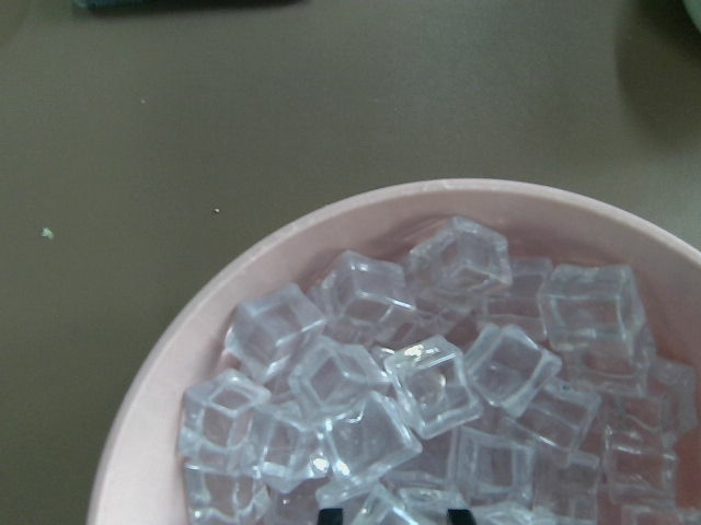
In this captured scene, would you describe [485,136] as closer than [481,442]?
No

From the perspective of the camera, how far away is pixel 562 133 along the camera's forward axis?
9.38 inches

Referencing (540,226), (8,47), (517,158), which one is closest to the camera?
(540,226)

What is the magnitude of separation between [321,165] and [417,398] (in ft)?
0.410

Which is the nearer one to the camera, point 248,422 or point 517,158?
point 248,422

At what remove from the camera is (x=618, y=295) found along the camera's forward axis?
0.507 ft

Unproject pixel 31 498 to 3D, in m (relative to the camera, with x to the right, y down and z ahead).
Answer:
(-0.147, 0.109, 0.231)

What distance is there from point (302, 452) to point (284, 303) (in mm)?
49

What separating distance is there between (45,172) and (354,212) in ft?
0.607

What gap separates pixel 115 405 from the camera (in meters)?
0.235

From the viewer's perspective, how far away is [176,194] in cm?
24.6

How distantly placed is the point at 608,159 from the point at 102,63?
0.829 feet

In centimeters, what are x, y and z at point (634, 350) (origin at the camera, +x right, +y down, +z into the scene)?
(8.8, 2.8, 15.8)

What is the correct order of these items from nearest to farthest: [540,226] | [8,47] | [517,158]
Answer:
[540,226] < [517,158] < [8,47]

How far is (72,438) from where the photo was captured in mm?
234

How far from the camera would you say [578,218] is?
0.142 meters

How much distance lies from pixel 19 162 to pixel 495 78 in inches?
9.42

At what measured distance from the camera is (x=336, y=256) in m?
0.165

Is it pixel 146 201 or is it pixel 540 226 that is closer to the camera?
pixel 540 226

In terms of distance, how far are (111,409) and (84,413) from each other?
0.013 m

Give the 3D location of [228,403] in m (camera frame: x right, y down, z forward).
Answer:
(-0.040, 0.046, 0.164)

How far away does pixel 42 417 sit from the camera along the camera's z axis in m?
0.236

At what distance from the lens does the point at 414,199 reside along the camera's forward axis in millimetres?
146
